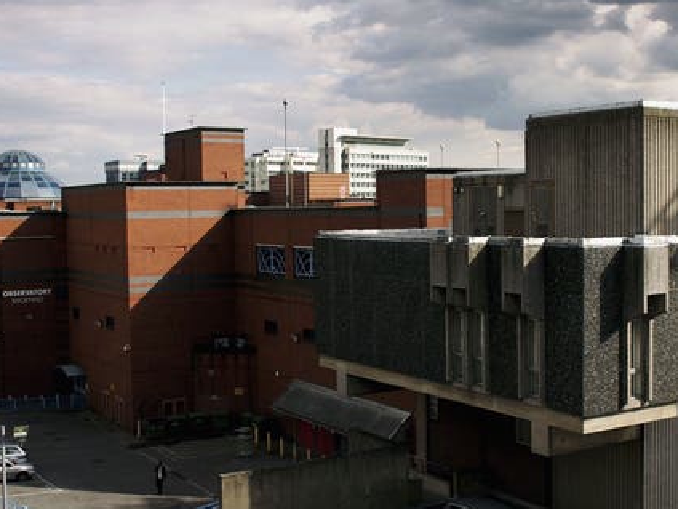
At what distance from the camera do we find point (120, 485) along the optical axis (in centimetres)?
4036

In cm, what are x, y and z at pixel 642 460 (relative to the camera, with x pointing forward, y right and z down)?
(2601, 826, 560)

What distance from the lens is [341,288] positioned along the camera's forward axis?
33658 millimetres

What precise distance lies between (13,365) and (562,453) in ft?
143

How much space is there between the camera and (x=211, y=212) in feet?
173

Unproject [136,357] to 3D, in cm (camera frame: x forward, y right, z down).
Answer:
(5097, -1074, 548)

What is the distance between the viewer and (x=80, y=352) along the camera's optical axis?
59065mm

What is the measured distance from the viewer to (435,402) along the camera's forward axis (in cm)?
3443

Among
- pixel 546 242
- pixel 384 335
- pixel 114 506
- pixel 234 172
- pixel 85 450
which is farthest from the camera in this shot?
pixel 234 172

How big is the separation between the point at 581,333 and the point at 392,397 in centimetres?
1663

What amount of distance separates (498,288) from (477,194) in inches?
254

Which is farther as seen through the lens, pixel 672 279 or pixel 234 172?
pixel 234 172

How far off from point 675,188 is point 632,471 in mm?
7900

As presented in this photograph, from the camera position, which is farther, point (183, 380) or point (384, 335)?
point (183, 380)

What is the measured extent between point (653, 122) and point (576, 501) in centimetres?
1130

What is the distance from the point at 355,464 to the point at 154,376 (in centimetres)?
2534

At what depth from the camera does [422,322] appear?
96.1 ft

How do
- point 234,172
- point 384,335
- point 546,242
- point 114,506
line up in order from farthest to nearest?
1. point 234,172
2. point 114,506
3. point 384,335
4. point 546,242

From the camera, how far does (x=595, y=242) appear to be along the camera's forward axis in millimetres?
23957

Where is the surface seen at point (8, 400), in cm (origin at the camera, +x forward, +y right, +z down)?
(5965, -2048, 908)

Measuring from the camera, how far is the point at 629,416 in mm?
24368

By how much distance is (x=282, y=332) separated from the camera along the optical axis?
4847 cm

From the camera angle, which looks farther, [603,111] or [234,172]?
[234,172]
